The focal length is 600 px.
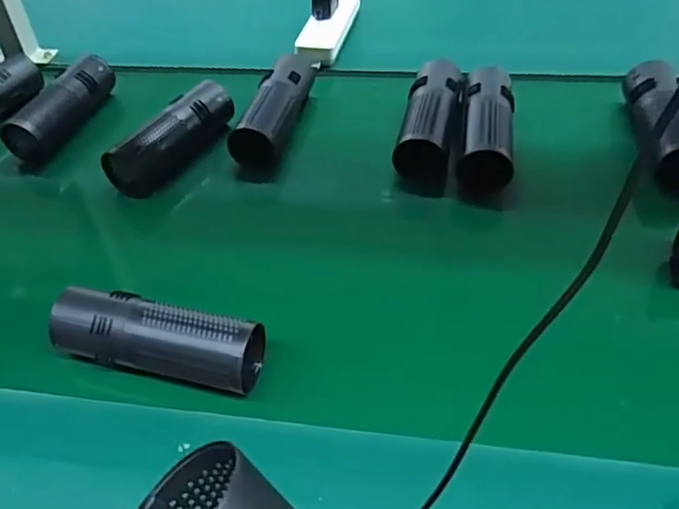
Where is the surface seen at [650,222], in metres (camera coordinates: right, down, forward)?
(0.321, -0.034, 0.648)

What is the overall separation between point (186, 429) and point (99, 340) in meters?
0.095

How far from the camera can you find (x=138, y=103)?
0.826m

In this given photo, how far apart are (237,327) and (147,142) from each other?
278 millimetres

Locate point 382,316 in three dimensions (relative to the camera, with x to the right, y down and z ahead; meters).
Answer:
(0.046, 0.069, 0.670)

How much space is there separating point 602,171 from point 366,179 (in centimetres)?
25.5

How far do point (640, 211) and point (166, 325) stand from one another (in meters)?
0.496

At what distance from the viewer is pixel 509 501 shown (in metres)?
0.393

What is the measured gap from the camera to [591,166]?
66.7 cm

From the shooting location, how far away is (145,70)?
823 millimetres

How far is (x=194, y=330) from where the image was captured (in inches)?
17.17

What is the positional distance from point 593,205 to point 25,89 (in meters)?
0.716

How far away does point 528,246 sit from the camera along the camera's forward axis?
2.080 feet

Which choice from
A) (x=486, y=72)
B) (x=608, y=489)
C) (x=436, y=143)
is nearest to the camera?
(x=608, y=489)

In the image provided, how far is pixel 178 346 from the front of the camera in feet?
1.415

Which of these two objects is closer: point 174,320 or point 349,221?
point 174,320

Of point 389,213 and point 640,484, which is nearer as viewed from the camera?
point 640,484

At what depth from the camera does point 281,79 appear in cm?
69.7

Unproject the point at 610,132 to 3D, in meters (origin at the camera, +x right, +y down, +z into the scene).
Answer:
(0.300, -0.136, 0.689)

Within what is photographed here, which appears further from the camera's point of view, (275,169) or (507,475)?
(275,169)

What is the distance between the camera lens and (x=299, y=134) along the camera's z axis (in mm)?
722

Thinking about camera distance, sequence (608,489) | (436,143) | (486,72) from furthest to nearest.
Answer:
(486,72) > (436,143) > (608,489)

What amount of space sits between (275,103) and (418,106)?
160 millimetres
